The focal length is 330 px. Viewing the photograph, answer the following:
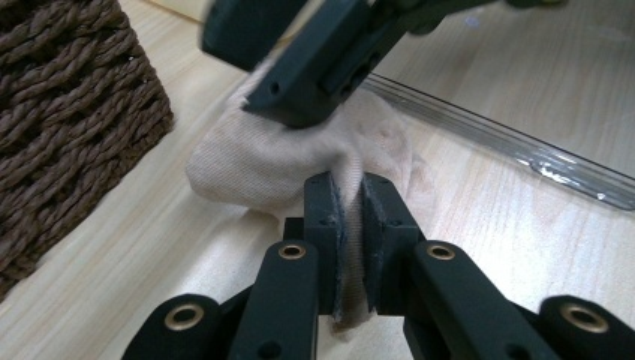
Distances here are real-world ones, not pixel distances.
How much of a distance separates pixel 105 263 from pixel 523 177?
178 mm

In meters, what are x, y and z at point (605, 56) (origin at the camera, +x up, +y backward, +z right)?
(0.071, -0.186, 0.166)

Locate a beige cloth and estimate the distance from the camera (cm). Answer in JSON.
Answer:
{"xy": [300, 153], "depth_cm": 8.7}

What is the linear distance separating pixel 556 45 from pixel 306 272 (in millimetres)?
216

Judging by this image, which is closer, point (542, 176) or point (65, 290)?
point (65, 290)

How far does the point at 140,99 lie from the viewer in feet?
0.43

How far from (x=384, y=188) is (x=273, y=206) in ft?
0.11

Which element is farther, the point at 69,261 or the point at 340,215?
the point at 69,261

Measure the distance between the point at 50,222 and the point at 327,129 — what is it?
0.11m

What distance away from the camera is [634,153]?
151mm

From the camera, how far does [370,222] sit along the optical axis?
3.05 inches

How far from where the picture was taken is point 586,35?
19.6 cm

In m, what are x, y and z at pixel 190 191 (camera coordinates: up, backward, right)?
(-0.005, -0.140, -0.054)

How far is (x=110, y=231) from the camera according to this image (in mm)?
130

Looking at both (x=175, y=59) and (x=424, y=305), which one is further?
(x=175, y=59)

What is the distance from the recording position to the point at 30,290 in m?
0.12

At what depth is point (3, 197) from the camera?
0.338 feet

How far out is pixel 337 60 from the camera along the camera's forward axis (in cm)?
8.0
